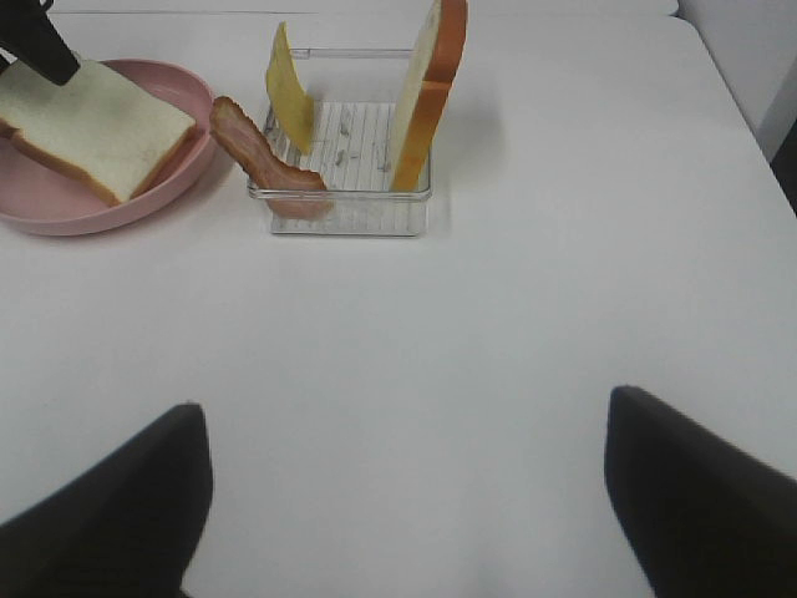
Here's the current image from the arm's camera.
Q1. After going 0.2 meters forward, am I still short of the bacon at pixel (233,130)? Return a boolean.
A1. true

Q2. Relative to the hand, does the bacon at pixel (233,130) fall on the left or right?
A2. left

